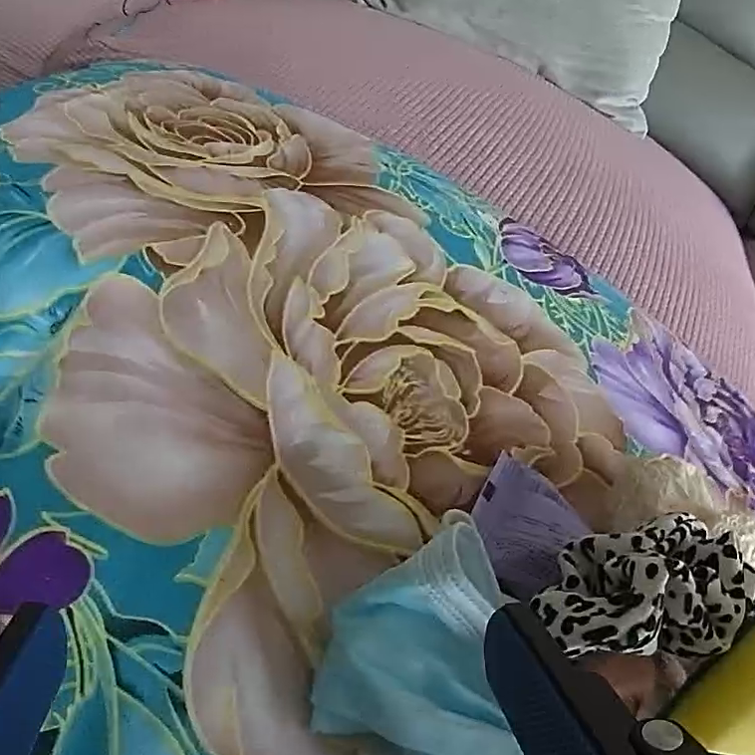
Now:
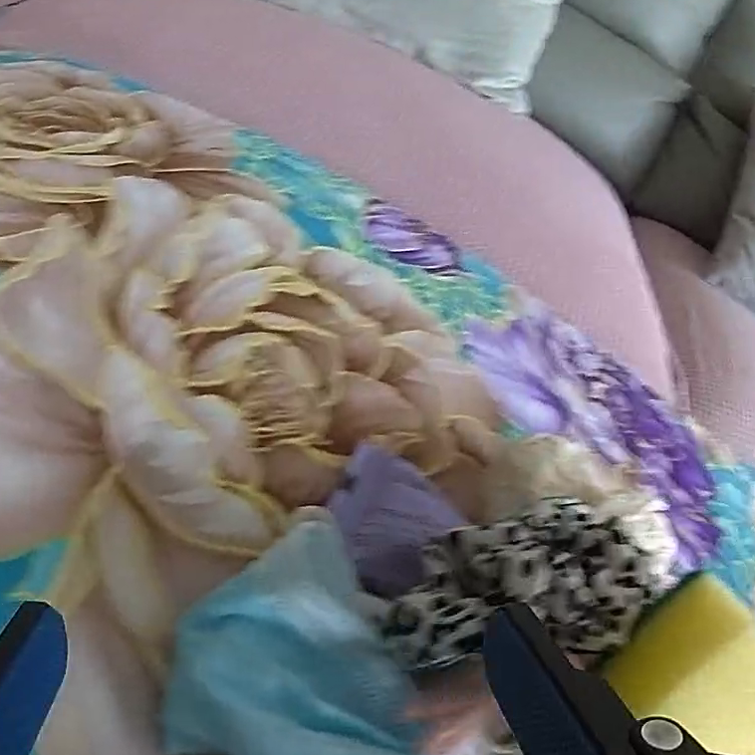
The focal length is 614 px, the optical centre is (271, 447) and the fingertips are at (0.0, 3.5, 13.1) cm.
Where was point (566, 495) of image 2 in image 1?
[684, 512]
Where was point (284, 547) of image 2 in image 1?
[434, 545]
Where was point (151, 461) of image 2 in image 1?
[312, 461]
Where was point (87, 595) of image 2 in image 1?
[246, 580]
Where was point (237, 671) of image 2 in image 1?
[388, 656]
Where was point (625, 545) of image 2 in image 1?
[736, 559]
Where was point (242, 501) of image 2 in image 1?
[393, 502]
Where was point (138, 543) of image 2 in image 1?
[295, 536]
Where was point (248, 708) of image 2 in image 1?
[395, 690]
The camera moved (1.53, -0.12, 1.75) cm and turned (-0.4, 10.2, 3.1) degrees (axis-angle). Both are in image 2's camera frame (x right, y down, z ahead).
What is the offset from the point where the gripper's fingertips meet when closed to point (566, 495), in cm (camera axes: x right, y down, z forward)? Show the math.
In image 1: (684, 512)
Lens distortion: too large to triangulate
Depth: about 20.0 cm
Right of the camera: about 10.5 cm
Down from the camera: about 1.7 cm
Offset = (right, down, depth) - fingertips = (10.5, 1.7, 20.0) - (0.0, 3.5, 13.1) = (10.5, -1.8, 6.9) cm
Would the fingertips close on that exact spot? no
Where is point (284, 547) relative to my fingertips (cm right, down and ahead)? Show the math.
In image 1: (434, 545)
Lens distortion: too large to triangulate
Depth: about 15.4 cm
Right of the camera = (x - centre x) * depth / focal length = (284 - 271) * 15.4 / 614 = 0.3 cm
Down from the camera = (y - centre y) * depth / focal length = (547 - 447) * 15.4 / 614 = 2.5 cm
Offset = (right, down, depth) - fingertips = (0.3, 2.5, 15.4) - (0.0, 3.5, 13.1) = (0.3, -1.0, 2.3) cm
Would the fingertips close on that exact spot? no
